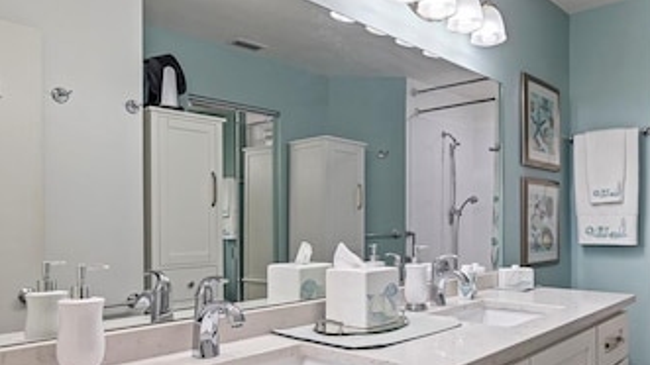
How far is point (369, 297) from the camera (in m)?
1.396
